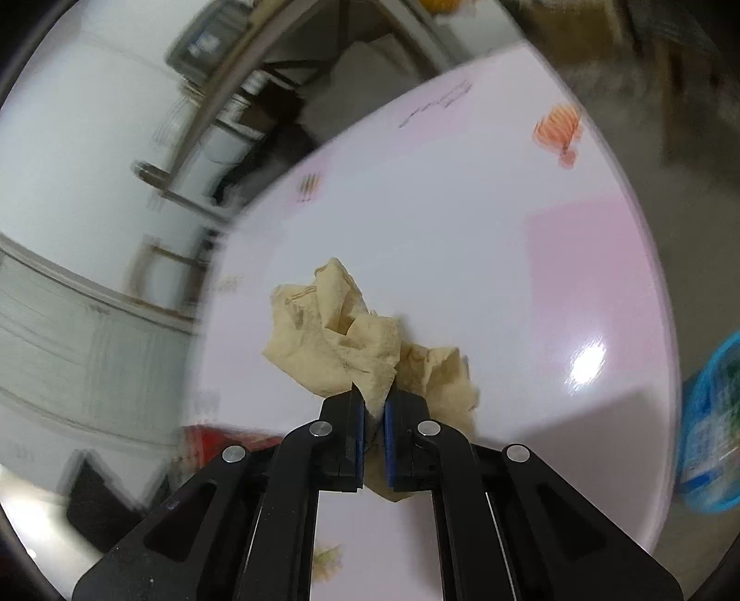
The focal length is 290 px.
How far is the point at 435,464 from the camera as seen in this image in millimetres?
65

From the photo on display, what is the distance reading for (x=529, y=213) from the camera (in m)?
0.14

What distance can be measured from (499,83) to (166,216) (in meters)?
1.79

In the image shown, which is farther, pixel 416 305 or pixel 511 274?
pixel 416 305

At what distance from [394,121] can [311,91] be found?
1068 millimetres

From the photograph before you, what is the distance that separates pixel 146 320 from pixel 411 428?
1986 millimetres

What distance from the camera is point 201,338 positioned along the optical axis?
0.46m

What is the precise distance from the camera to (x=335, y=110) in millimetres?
926

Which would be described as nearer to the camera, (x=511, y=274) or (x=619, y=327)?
(x=619, y=327)

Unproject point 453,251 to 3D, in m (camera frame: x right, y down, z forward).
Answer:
(0.047, -0.032, 0.170)

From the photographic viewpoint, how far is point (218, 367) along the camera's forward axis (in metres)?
0.36

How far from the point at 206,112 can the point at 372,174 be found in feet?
2.29

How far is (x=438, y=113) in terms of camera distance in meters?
0.22

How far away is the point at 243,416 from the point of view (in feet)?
0.90

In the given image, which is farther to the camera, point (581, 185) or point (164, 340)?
point (164, 340)

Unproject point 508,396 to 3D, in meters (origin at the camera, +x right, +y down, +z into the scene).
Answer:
(0.063, 0.045, 0.122)

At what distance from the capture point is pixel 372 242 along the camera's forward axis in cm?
22.2
